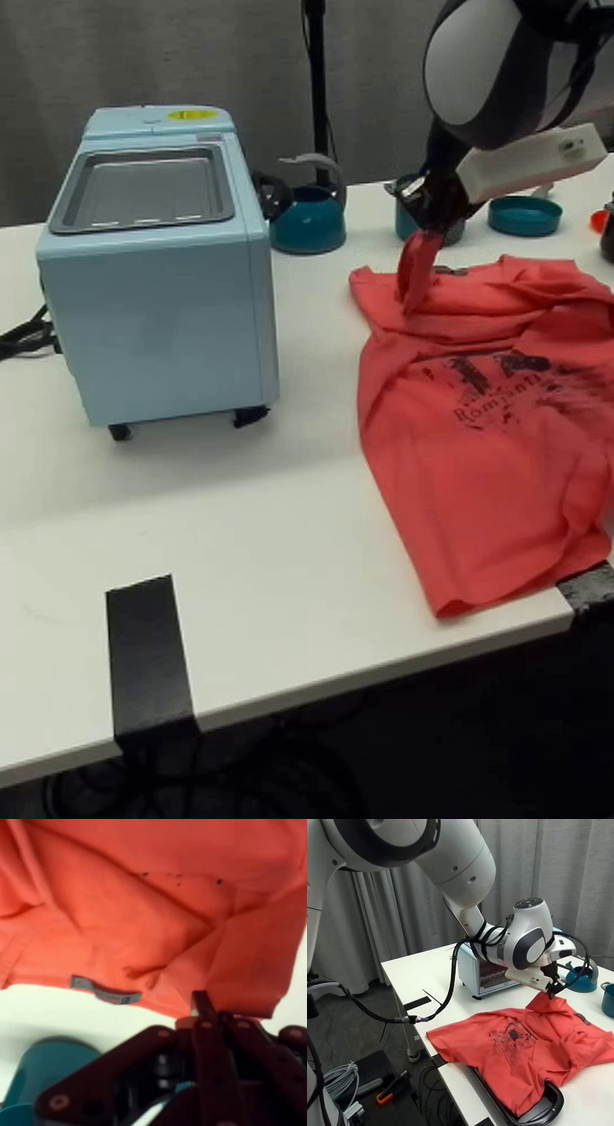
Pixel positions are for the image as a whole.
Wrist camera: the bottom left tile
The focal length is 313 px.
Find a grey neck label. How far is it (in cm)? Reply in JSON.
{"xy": [104, 991], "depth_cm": 28.8}
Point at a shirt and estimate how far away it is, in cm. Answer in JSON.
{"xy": [110, 905], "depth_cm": 21.7}
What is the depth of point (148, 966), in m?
0.26
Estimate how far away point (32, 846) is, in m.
0.18
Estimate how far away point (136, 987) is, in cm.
28.1
